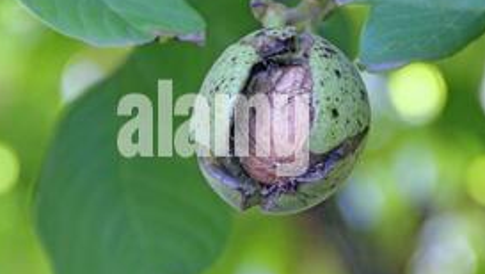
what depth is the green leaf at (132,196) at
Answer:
74.1 cm
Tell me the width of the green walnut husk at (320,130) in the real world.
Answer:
4.7 cm
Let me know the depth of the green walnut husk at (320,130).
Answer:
52.0 cm
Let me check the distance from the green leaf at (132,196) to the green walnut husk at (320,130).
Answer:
22.9 cm
